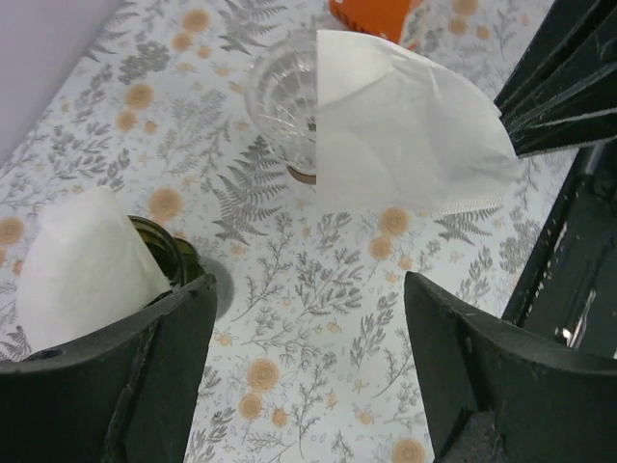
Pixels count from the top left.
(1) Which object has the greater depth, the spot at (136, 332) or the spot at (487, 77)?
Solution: The spot at (487, 77).
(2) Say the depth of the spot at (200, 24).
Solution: 572 millimetres.
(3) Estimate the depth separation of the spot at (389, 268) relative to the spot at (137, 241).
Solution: 203 millimetres.
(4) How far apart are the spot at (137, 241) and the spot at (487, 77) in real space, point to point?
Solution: 518 millimetres.
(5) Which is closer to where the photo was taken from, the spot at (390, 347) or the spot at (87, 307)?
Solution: The spot at (87, 307).
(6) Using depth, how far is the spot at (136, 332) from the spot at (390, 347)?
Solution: 434 millimetres.
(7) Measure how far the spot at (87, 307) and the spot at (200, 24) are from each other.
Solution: 494 millimetres.
